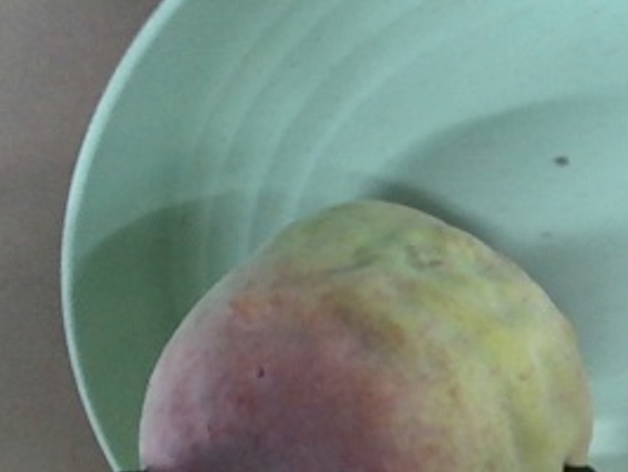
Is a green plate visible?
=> yes
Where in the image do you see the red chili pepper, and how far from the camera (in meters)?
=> I can't find the red chili pepper in this picture.
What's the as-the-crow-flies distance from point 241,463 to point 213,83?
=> Around 0.08 m.
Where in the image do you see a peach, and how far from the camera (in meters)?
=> 362,423, 0.13 m
